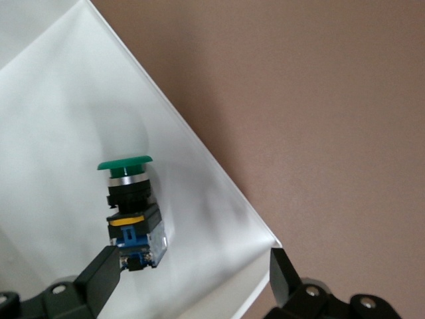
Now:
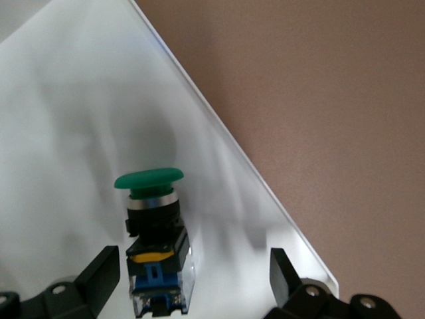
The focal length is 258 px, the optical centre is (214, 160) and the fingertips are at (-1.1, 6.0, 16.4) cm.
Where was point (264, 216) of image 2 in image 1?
[225, 198]
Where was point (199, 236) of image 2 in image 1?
[169, 212]
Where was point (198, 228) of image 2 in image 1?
[168, 205]
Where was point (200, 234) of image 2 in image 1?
[170, 210]
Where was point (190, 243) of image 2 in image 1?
[162, 217]
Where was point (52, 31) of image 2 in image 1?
[44, 53]
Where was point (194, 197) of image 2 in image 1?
[164, 179]
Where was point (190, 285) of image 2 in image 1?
[160, 248]
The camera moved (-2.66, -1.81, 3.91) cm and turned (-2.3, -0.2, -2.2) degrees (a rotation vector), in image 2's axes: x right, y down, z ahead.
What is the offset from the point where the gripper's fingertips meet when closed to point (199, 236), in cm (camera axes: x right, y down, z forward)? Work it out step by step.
Same point in image 1: (169, 212)
Lens distortion: small
Without the rotation = (169, 212) rotated by (2.3, 0.2, 2.2) degrees = (168, 200)
Disparity in y = 200 - 236 = -36 px
Pixels from centre = 200 - 160 = 40 px
Depth = (focal length · move down - pixels from centre · move ahead) / disparity = (258 · (-1.81) - 40 · 3.91) / (-36) = (-466.98 - 156.4) / (-36) = -623.38 / (-36) = 17.3 cm
Right of the camera = (x - centre x) · depth / focal length = (199 - 214) · 17.3 / 258 = -1.0 cm
Down from the camera = (y - centre y) · depth / focal length = (236 - 160) · 17.3 / 258 = 5.1 cm
Offset = (right, down, depth) - fingertips = (-1.0, 5.1, 17.3) - (-1.1, 6.0, 16.4) = (0.1, -0.9, 0.9) cm
Would the fingertips close on that exact spot? maybe
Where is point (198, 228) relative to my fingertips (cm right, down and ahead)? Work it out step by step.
Same point in image 1: (168, 205)
Lens distortion: small
Without the rotation = (168, 205) rotated by (2.3, 0.2, 2.2) degrees = (168, 193)
Disparity in y = 193 - 228 = -35 px
Pixels from centre = 193 - 160 = 33 px
Depth = (focal length · move down - pixels from centre · move ahead) / disparity = (258 · (-1.81) - 33 · 3.91) / (-35) = (-466.98 - 129.03) / (-35) = -596.01 / (-35) = 17.0 cm
Right of the camera = (x - centre x) · depth / focal length = (198 - 214) · 17.0 / 258 = -1.1 cm
Down from the camera = (y - centre y) · depth / focal length = (228 - 160) · 17.0 / 258 = 4.5 cm
Offset = (right, down, depth) - fingertips = (-1.1, 4.5, 17.0) - (-1.1, 6.0, 16.4) = (0.0, -1.5, 0.6) cm
Would the fingertips close on that exact spot? maybe
